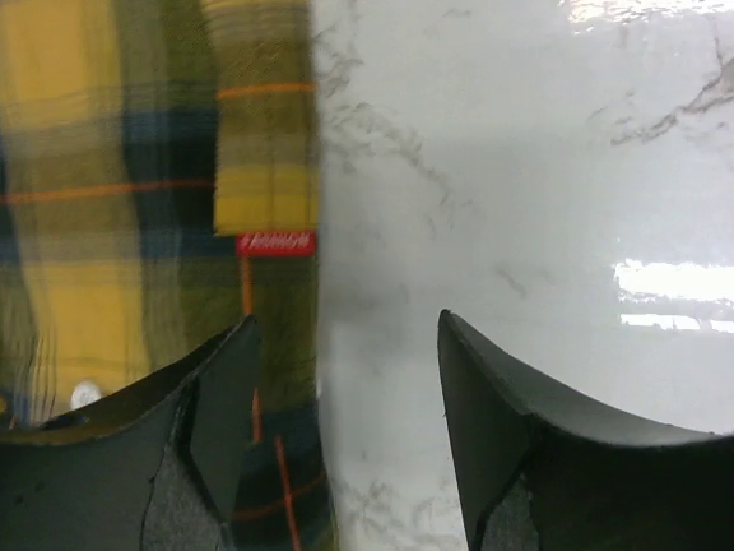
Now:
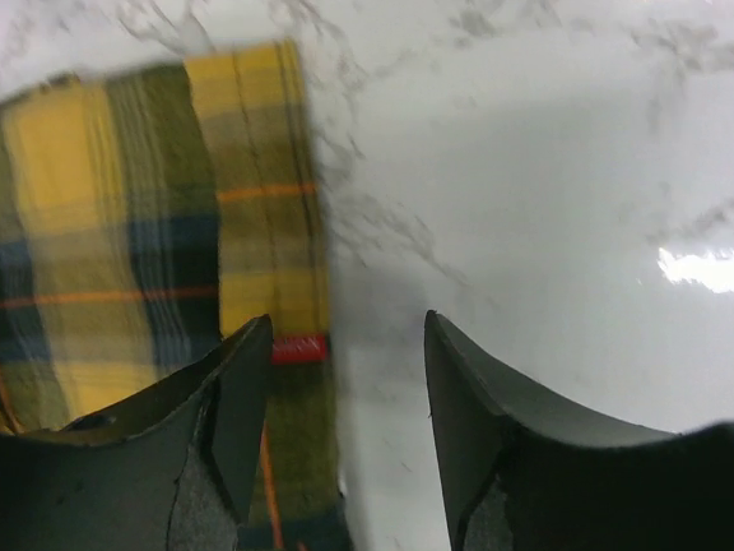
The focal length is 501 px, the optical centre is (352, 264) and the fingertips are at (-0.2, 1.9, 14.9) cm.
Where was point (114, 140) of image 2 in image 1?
[112, 31]
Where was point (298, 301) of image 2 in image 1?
[292, 195]
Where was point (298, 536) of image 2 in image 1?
[276, 429]
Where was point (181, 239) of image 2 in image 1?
[179, 132]
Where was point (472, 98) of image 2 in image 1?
[468, 10]
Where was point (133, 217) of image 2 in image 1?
[128, 110]
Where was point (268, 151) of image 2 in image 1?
[273, 50]
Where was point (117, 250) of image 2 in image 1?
[108, 143]
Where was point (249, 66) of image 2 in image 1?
out of view
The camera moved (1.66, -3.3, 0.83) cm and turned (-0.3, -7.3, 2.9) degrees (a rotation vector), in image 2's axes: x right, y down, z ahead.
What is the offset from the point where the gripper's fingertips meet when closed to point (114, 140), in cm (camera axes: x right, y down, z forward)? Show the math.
Same point in image 1: (112, 31)
Lens distortion: small
With the camera's turn undone = (112, 31) rotated by (0.3, 7.3, -2.9) degrees = (175, 50)
Shift in y = 50 - 140 = -90 px
Pixels from centre = 50 - 264 = -214 px
Depth = (focal length * move down - pixels from centre * move ahead) / shift = (501 * (-3.3) - (-214) * 0.83) / (-90) = (-1653.3 - (-177.62)) / (-90) = -1475.68 / (-90) = 16.4 cm
Right of the camera = (x - centre x) * depth / focal length = (114 - 352) * 16.4 / 501 = -7.8 cm
Down from the camera = (y - centre y) * depth / focal length = (140 - 264) * 16.4 / 501 = -4.1 cm
From the fingertips = (right, down, depth) - fingertips = (-7.8, -4.1, 16.4) - (-0.2, 1.9, 14.9) = (-7.6, -6.0, 1.5) cm
Would closing now pinch that exact spot? no
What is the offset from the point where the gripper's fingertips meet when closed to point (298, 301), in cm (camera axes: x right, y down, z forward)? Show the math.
Same point in image 1: (292, 195)
Lens distortion: small
With the camera's turn undone = (292, 195) rotated by (0.3, 7.3, -2.9) degrees = (353, 194)
Shift in y = 194 - 301 = -107 px
Pixels from centre = 194 - 264 = -70 px
Depth = (focal length * move down - pixels from centre * move ahead) / shift = (501 * (-3.3) - (-70) * 0.83) / (-107) = (-1653.3 - (-58.1)) / (-107) = -1595.2 / (-107) = 14.9 cm
Right of the camera = (x - centre x) * depth / focal length = (298 - 352) * 14.9 / 501 = -1.6 cm
Down from the camera = (y - centre y) * depth / focal length = (301 - 264) * 14.9 / 501 = 1.1 cm
From the fingertips = (right, down, depth) - fingertips = (-1.6, 1.1, 14.9) - (-0.2, 1.9, 14.9) = (-1.4, -0.8, 0.0) cm
Would closing now pinch that exact spot? maybe
